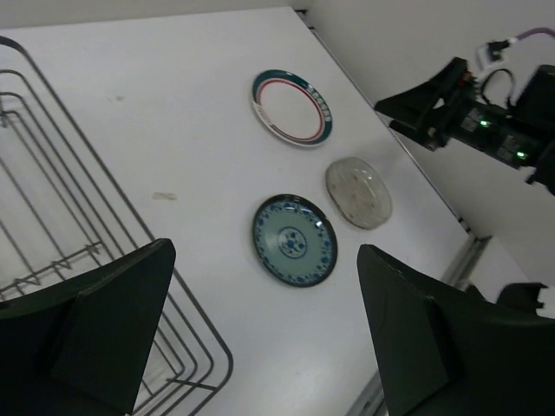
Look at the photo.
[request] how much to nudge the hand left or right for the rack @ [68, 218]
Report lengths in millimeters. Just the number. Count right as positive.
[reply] -243
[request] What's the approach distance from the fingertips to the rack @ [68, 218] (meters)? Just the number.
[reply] 0.162
